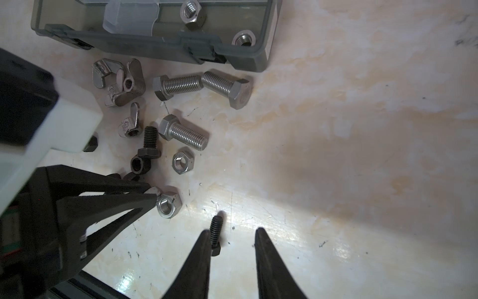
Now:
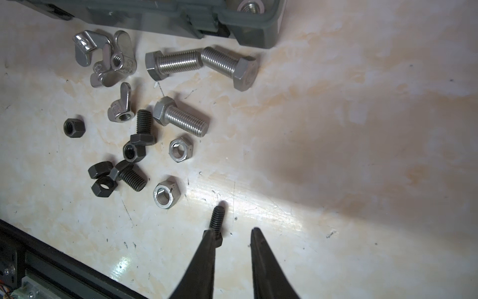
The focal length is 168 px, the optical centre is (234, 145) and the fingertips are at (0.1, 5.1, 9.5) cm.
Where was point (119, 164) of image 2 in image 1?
[126, 176]
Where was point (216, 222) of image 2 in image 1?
[215, 231]
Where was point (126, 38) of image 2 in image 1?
[137, 65]
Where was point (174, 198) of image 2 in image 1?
[176, 208]
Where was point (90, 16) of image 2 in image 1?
[108, 46]
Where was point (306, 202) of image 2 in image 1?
[299, 211]
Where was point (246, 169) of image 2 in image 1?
[242, 180]
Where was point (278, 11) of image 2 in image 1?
[264, 42]
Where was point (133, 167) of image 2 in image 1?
[139, 178]
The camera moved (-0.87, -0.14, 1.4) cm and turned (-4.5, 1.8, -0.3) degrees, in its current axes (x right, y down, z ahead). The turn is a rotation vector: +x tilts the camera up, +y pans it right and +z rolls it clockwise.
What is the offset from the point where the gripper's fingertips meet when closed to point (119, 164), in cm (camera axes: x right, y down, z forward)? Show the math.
Match in image 1: (126, 176)
Lens distortion: small
With the camera's turn undone = (126, 176) rotated by (4.5, -1.8, 0.3) degrees = (120, 162)
Shift in y = 162 − 164 = -2 px, too small to triangulate
Depth by eye ≈ 18.2 cm
Right of the camera ≈ -12.5 cm
Down from the camera ≈ 1.9 cm
Offset = (right, down, depth) − fingertips = (-12.5, 1.9, 18.2) − (0.1, 5.1, 9.5) = (-12.6, -3.2, 8.7) cm
Would closing now pinch that exact spot? no
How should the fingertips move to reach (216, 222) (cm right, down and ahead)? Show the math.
Match in image 1: (215, 231)
Lens distortion: small
With the camera's turn undone = (215, 231) rotated by (4.5, -1.8, 0.3) degrees = (210, 215)
Shift in y = 215 − 222 = -7 px, too small to triangulate
Depth by eye ≈ 16.0 cm
Right of the camera ≈ -1.7 cm
Down from the camera ≈ 6.9 cm
Offset = (right, down, depth) − fingertips = (-1.7, 6.9, 16.0) − (0.1, 5.1, 9.5) = (-1.8, 1.8, 6.5) cm
Would closing now pinch that exact spot? no
